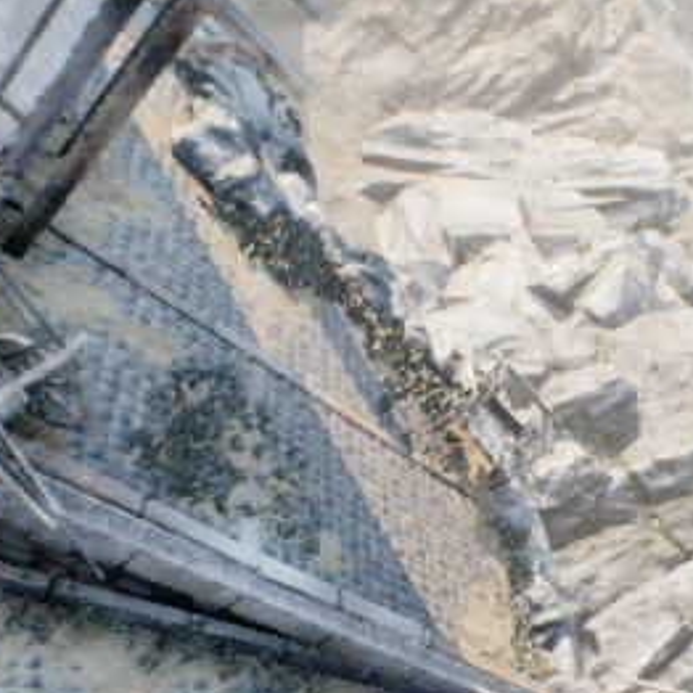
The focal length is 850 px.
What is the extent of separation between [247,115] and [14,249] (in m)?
7.40

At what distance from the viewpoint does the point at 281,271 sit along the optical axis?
1585 cm

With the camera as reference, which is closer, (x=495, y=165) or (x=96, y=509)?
(x=96, y=509)

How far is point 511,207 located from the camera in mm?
44505

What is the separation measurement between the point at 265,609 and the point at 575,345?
30054 millimetres

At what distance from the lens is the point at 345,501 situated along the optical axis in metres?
13.1

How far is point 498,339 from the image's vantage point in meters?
37.4

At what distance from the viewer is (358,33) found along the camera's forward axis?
50292 mm

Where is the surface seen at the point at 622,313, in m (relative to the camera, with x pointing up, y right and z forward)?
(1.44, 12.90, 39.16)

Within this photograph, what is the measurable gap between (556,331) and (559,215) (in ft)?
28.7

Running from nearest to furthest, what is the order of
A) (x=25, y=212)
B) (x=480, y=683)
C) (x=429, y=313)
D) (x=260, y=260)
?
(x=25, y=212)
(x=480, y=683)
(x=260, y=260)
(x=429, y=313)

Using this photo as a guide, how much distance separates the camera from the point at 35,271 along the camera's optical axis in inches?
463

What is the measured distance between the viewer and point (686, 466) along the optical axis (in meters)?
33.6

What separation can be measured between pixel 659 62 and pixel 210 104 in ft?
195

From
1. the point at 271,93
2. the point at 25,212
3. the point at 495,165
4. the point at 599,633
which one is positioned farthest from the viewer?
the point at 495,165

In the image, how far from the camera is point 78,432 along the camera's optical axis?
10375 mm

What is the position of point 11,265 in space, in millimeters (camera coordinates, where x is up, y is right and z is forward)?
(821, -3977, 11514)

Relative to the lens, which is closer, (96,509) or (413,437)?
(96,509)

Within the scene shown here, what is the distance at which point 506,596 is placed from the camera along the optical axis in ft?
47.7

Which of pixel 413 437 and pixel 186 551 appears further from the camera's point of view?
pixel 413 437

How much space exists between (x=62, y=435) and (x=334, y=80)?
4026 centimetres

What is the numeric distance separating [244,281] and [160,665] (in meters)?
6.84

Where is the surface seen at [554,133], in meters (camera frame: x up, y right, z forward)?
(12.48, 12.97, 54.50)
